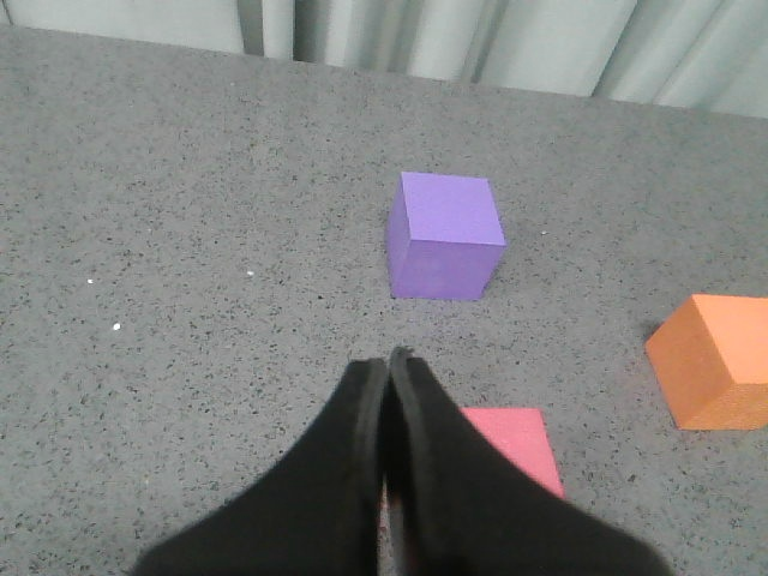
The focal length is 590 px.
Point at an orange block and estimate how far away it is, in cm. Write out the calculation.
Position in the image: (708, 353)
Edge pixels: (706, 295), (706, 429)
Size in the image = 429 - 295 = 134 px
Actual size ~ 8.2 cm
Depth = focal length * actual size / size in the image = 590 * 8.2 / 134 = 36.1 cm
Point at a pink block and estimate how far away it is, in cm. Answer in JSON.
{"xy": [516, 431], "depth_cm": 28.2}
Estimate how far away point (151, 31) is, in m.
0.523
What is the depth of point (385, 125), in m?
0.514
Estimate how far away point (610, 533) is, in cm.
6.3
